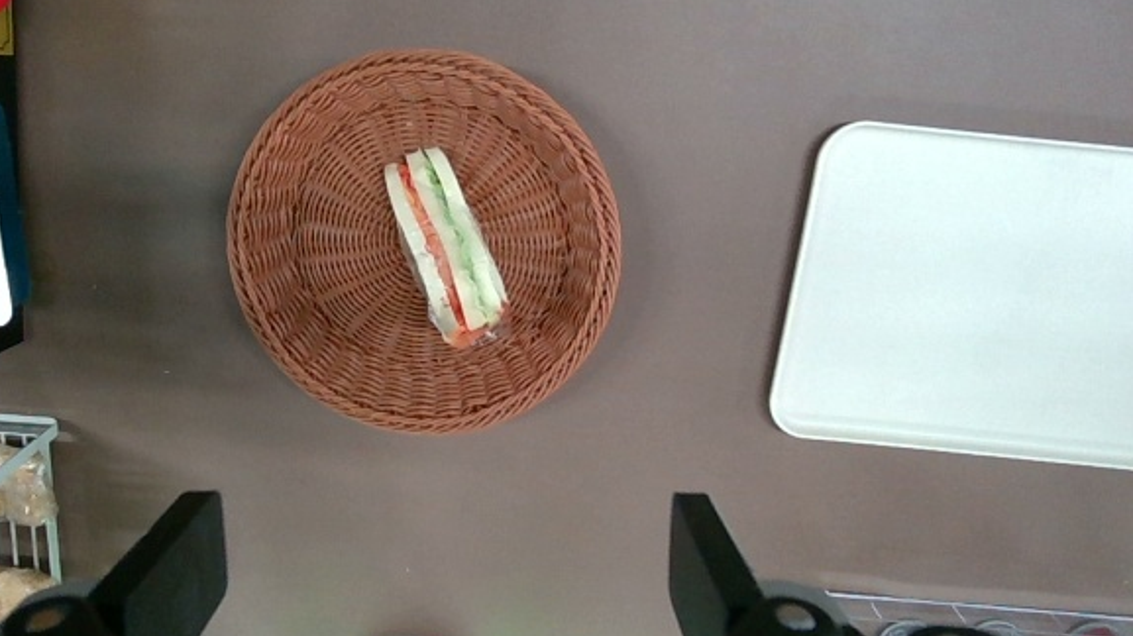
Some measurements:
Operator: Reading the photo left to right like a line of English text, do you come to the basket seen at column 299, row 311 after or before the photo's centre?
Robot: before
Operator: To put the basket seen at column 299, row 311 at the image centre by sliding the object itself, should it move right or left?
Robot: right
